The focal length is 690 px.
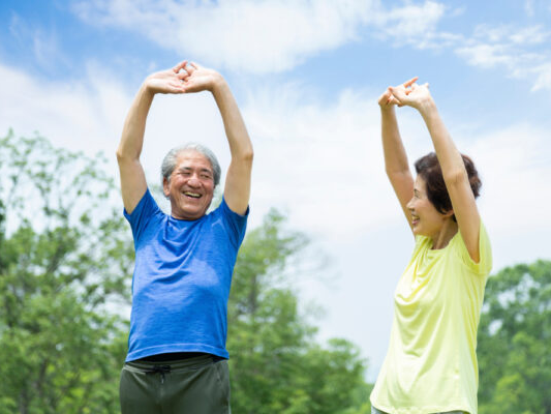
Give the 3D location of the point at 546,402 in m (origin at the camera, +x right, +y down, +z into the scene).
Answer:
(8.95, 6.44, 22.73)

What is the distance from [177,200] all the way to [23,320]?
1262 centimetres

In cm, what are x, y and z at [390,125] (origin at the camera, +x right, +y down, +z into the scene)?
(52, -37, 313)

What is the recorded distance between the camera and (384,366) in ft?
8.85

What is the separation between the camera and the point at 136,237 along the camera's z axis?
3.11m

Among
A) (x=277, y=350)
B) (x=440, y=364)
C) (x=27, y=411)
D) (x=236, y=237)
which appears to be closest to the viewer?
(x=440, y=364)

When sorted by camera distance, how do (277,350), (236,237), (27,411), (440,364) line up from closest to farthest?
(440,364), (236,237), (27,411), (277,350)

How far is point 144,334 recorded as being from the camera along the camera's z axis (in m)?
2.77

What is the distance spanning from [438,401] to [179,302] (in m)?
1.06

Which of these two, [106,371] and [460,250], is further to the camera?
[106,371]

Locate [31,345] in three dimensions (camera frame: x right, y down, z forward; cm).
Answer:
(-498, 282, 1416)

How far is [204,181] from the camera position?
10.1 ft

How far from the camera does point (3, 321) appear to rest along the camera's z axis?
14785 millimetres

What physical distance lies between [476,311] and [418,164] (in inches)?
25.1

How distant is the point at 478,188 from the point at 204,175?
1.18 metres

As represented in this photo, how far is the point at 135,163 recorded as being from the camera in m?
3.11

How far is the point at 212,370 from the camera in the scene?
9.06ft

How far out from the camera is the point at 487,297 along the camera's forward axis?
78.8ft

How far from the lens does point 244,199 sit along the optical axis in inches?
118

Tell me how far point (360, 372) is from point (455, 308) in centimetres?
1731

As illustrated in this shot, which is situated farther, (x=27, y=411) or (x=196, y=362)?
(x=27, y=411)

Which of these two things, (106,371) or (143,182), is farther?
(106,371)

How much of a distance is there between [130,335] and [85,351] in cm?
1222
